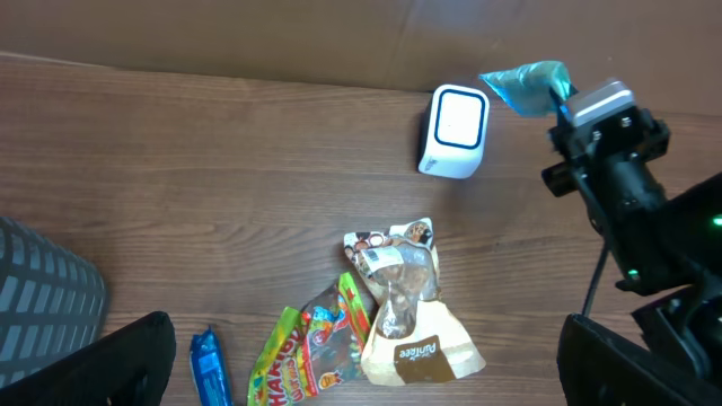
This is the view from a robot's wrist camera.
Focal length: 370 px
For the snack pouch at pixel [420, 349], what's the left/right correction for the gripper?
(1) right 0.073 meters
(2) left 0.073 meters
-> 1
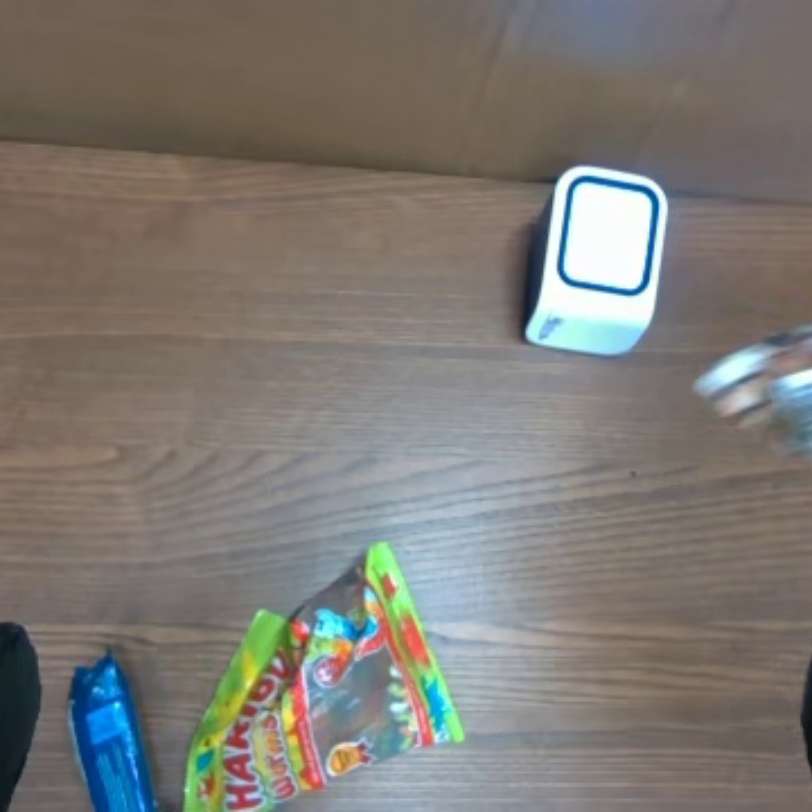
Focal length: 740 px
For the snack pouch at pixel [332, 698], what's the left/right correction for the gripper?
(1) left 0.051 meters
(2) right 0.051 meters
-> 1
